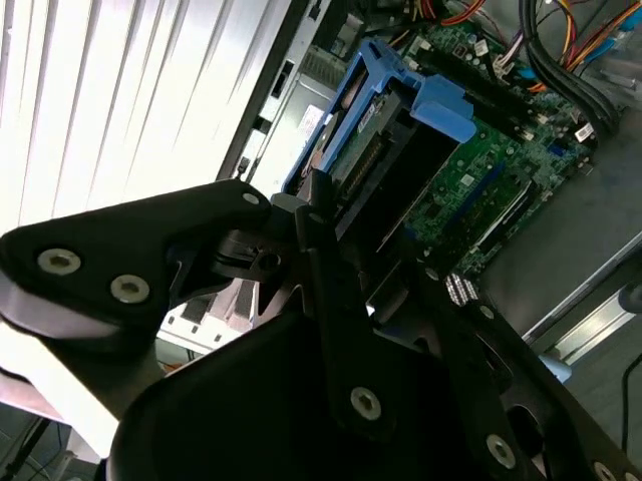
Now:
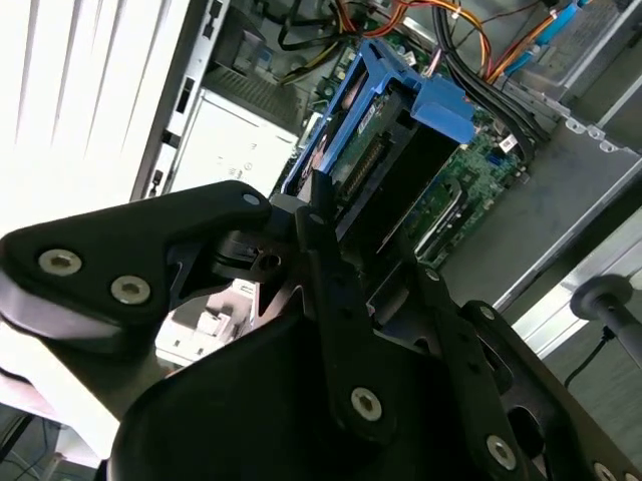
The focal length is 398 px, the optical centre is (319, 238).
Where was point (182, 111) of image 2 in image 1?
[276, 96]
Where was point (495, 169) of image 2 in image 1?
[556, 160]
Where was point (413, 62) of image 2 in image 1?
[485, 51]
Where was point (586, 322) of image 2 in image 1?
[632, 316]
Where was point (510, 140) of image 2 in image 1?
[586, 129]
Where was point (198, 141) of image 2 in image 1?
[287, 126]
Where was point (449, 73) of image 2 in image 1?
[529, 61]
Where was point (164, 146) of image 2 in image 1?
[253, 132]
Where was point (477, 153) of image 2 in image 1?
[540, 144]
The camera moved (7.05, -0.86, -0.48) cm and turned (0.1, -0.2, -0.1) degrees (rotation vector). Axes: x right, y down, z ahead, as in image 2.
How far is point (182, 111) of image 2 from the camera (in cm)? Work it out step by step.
In image 1: (276, 96)
Lens distortion: small
Corrected for the turn = (276, 96) rotated by (-0.1, 0.2, 0.1) degrees = (278, 97)
Parallax in x = 278 - 182 = 96 px
Pixels from centre = 278 - 319 = -41 px
Depth = (focal length × move right - pixels from centre × move ahead) / parallax = (398 × 7.05 - (-41) × (-0.48)) / 96 = (2805.9 - 19.68) / 96 = 2786.22 / 96 = 29.0 cm
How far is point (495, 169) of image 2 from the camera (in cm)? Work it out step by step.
In image 1: (556, 160)
Lens distortion: small
Corrected for the turn = (556, 160) rotated by (-0.1, 0.2, 0.1) degrees = (558, 161)
Parallax in x = 558 - 495 = 63 px
Pixels from centre = 558 - 319 = 239 px
Depth = (focal length × move right - pixels from centre × move ahead) / parallax = (398 × 7.05 - 239 × (-0.48)) / 63 = (2805.9 - (-114.72)) / 63 = 2920.62 / 63 = 46.4 cm
